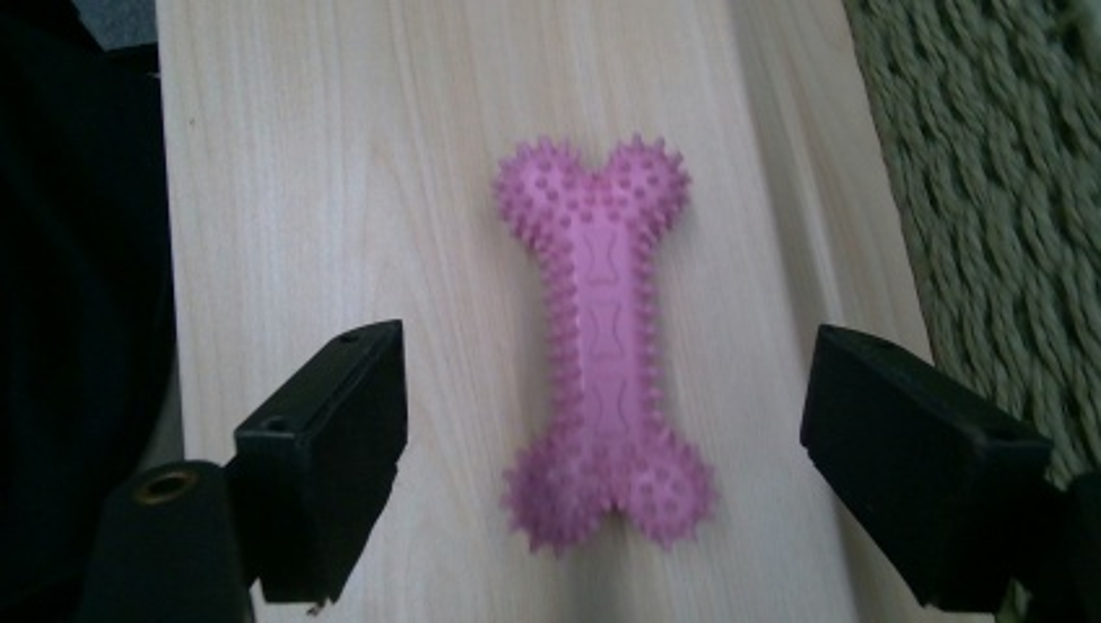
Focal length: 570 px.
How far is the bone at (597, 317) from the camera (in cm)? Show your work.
True size ≈ 9.7 cm
Edge pixels: (587, 166), (611, 513)
Size in pixels = √((611 - 587)² + (513 - 166)²) = 348 px
Depth = focal length · true size / size in pixels = 570 · 9.7 / 348 = 15.9 cm
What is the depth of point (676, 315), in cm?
18.4
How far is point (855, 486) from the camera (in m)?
0.085
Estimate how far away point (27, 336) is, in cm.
22.3
